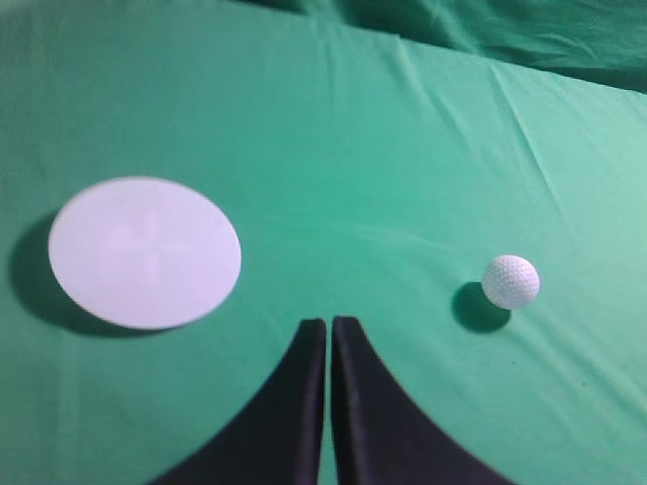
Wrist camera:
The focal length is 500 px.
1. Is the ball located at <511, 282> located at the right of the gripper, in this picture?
Yes.
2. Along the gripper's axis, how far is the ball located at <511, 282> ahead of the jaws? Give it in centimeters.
21.6 centimeters.
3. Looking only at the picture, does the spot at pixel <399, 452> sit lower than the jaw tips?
Yes.
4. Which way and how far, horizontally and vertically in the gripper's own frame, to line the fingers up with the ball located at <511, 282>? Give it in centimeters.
Right by 12.9 centimeters, then down by 9.2 centimeters.
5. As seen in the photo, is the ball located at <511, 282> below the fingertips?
No.
